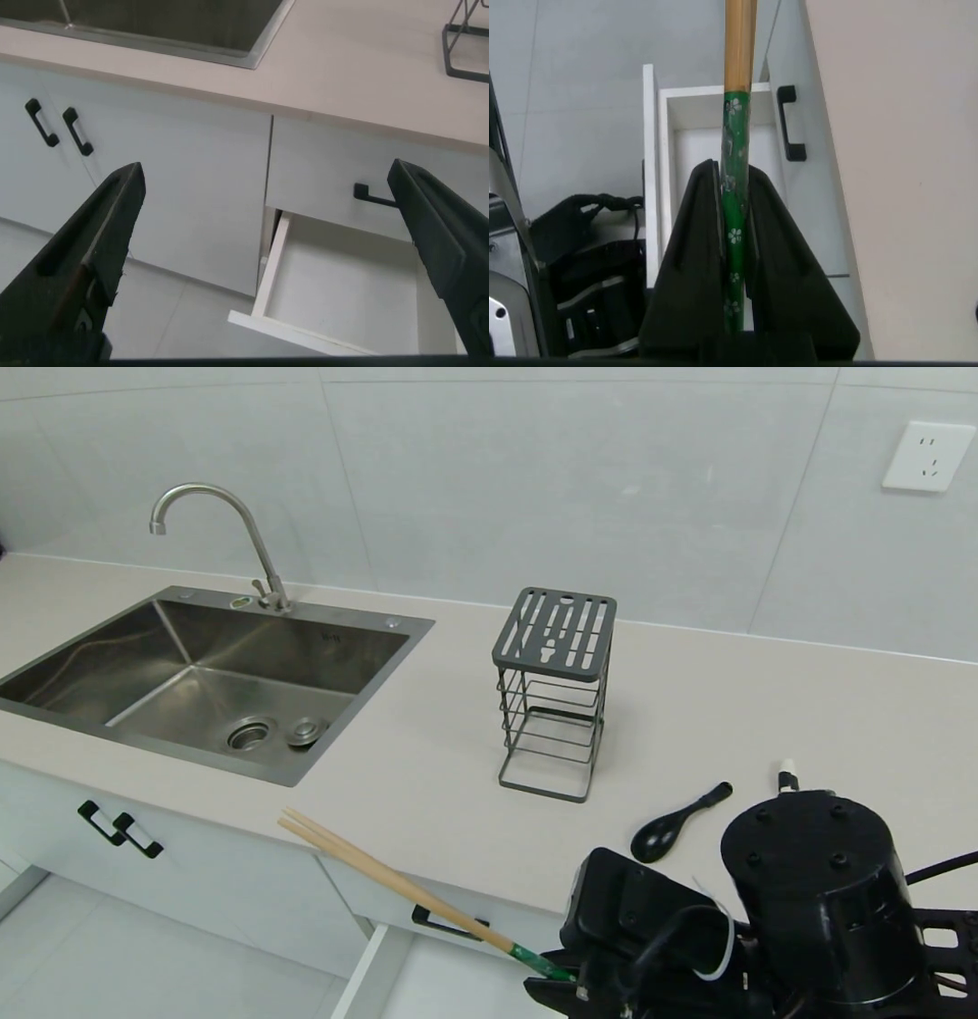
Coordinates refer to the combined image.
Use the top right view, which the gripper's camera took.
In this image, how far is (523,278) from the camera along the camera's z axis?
28.8cm

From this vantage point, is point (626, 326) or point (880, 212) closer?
point (880, 212)

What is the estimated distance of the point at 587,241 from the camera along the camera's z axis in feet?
2.64

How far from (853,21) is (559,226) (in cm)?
74.6

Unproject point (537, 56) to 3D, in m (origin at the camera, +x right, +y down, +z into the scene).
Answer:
(-0.799, -0.519, 1.280)

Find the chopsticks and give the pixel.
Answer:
[738,61]

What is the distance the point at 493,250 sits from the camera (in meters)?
0.29

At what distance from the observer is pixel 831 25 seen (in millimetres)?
335

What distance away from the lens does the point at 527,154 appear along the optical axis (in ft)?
3.84

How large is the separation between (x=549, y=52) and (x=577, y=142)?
0.43 metres

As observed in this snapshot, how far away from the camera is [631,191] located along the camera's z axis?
112.6cm

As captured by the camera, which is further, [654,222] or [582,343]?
[582,343]

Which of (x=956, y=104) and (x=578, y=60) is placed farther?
(x=578, y=60)

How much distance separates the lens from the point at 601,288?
81.6cm

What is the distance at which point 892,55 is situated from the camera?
33.4cm

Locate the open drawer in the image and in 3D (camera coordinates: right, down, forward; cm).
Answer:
[684, 96], at (-9.0, -15.8, 59.5)

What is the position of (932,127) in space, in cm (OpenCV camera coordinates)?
(17.9, -5.1, 31.6)

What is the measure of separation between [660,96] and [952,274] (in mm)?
504

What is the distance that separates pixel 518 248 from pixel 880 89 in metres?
0.37
